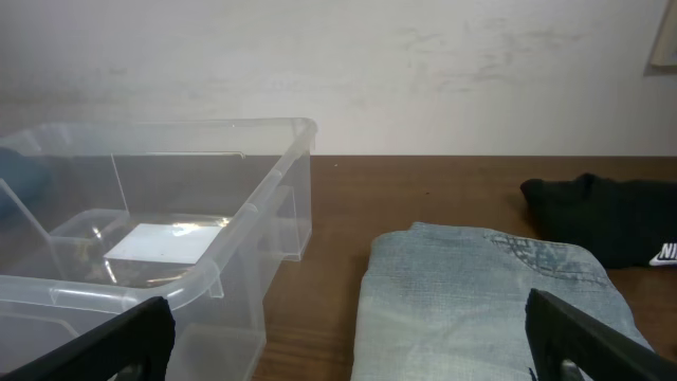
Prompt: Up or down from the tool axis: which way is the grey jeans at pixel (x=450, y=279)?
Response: Down.

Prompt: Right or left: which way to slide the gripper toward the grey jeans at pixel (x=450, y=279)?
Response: Right.

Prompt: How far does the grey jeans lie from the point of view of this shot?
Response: 27.1 cm.

